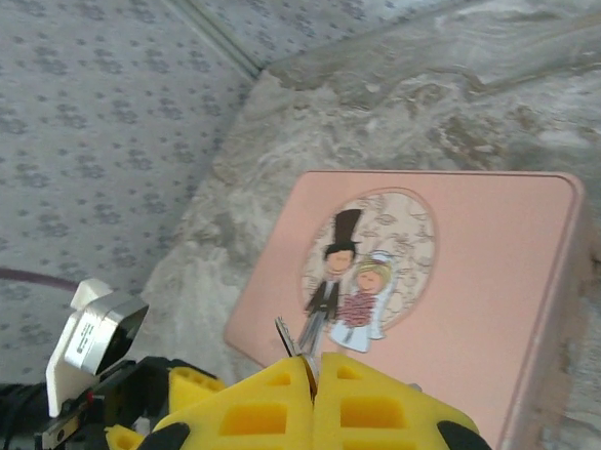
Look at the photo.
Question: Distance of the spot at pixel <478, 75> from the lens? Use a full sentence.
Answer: Relative to the camera, the spot at pixel <478, 75> sits at a depth of 414 mm.

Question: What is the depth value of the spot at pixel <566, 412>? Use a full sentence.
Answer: The depth of the spot at pixel <566, 412> is 238 mm.

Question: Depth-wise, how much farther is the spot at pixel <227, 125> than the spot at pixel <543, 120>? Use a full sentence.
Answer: The distance from the camera to the spot at pixel <227, 125> exceeds that to the spot at pixel <543, 120> by 517 mm.

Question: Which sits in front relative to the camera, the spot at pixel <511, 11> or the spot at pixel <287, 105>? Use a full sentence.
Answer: Measured from the camera, the closer of the spot at pixel <511, 11> and the spot at pixel <287, 105> is the spot at pixel <511, 11>.

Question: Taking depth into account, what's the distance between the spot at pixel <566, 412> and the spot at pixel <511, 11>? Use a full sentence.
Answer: The spot at pixel <566, 412> and the spot at pixel <511, 11> are 398 mm apart.

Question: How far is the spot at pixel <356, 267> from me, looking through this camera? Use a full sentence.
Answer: The spot at pixel <356, 267> appears at a camera distance of 289 mm.

